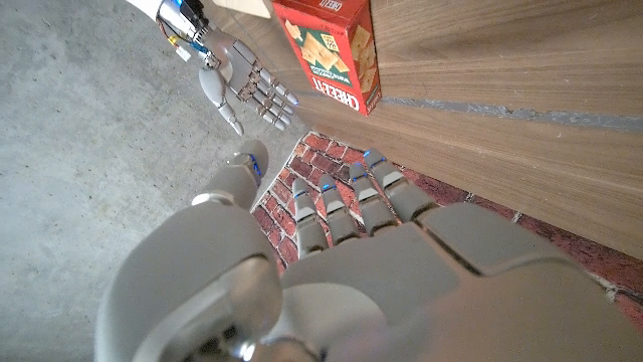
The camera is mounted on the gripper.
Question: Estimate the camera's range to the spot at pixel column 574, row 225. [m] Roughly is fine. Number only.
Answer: 0.39

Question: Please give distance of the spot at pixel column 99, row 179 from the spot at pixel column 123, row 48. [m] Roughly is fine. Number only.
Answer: 0.40

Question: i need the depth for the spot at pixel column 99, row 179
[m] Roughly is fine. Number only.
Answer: 0.77

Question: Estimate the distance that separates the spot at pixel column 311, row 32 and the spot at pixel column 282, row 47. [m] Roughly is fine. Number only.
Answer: 0.28

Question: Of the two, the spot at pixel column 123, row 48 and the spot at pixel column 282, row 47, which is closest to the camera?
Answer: spot at pixel column 282, row 47

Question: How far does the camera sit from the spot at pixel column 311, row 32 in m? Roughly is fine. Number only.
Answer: 0.34

